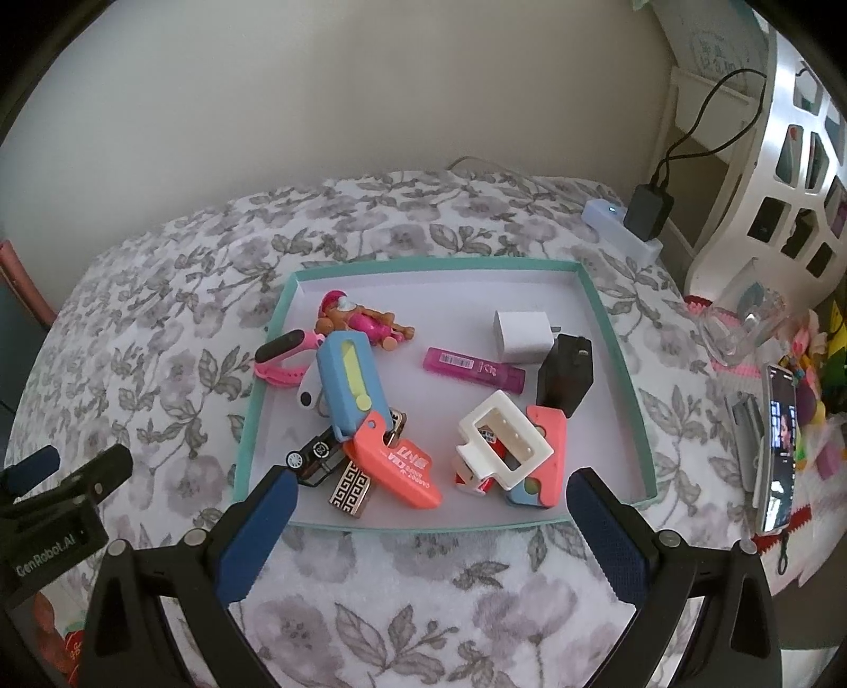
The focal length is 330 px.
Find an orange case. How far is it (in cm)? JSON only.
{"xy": [403, 466], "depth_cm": 18.7}
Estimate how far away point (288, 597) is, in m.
0.172
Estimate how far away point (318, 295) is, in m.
0.310
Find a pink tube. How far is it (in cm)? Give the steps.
Position in the image: (474, 365)
Endpoints: (424, 357), (524, 383)
Apparent size = √((524 − 424)² + (383 − 357)²) = 103 px
Physical size ≈ 7.9 cm
Distance = focal length × physical size / apparent size = 330 × 7.9 / 103 = 25.3 cm
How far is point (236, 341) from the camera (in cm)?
29.2
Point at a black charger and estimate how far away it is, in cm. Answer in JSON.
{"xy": [564, 379], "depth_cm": 19.6}
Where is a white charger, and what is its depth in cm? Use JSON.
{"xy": [522, 334], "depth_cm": 24.2}
